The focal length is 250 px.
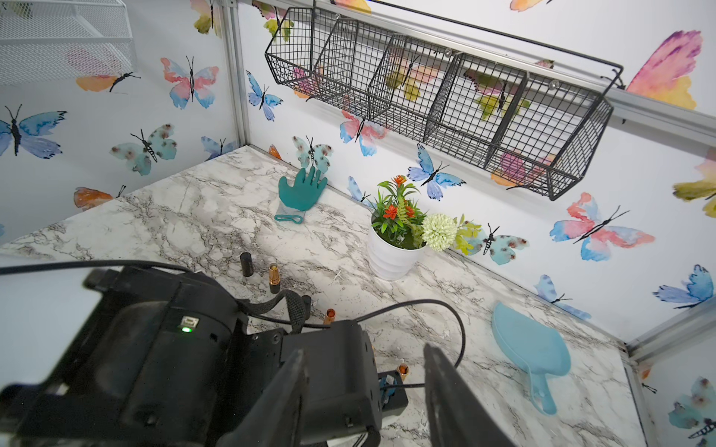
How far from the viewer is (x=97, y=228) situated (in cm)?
49.9

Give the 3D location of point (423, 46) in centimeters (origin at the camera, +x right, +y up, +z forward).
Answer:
(11.8, 30.4, 46.4)

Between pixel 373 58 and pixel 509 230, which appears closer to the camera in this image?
pixel 373 58

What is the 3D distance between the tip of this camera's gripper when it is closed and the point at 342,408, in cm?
6.3

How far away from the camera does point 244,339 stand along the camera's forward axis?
14.9 cm

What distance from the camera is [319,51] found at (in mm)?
570

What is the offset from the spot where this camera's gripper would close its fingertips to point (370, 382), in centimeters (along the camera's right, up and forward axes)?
(0.6, -3.7, 5.1)

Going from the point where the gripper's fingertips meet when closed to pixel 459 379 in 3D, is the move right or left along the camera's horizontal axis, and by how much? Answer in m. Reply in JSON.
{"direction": "right", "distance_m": 0.030}

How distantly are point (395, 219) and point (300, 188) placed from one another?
347 mm

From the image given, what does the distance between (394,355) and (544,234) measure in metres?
0.41

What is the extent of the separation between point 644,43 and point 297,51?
629 mm

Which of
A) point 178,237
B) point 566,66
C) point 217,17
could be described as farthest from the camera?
point 217,17

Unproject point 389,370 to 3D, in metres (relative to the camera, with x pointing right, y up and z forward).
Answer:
(0.049, -0.229, 0.415)

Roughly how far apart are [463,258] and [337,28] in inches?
23.28

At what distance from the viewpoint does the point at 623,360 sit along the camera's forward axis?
0.52 meters

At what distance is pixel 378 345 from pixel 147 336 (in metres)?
0.39

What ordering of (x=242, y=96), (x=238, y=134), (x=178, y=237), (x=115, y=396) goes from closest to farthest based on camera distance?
(x=115, y=396) → (x=178, y=237) → (x=242, y=96) → (x=238, y=134)

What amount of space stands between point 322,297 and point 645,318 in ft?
2.23

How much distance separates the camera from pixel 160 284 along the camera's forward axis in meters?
0.12

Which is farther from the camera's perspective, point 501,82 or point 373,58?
point 373,58

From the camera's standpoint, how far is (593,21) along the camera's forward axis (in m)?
0.38

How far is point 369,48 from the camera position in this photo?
522mm

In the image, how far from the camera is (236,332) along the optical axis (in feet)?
0.46

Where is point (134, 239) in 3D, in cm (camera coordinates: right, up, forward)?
(-44.8, -3.2, 49.6)

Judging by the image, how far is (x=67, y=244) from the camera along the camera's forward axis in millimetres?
463

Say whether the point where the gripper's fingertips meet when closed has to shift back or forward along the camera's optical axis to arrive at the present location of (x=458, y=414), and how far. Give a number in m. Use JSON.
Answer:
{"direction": "back", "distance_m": 0.028}

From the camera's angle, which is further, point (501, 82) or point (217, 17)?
point (217, 17)
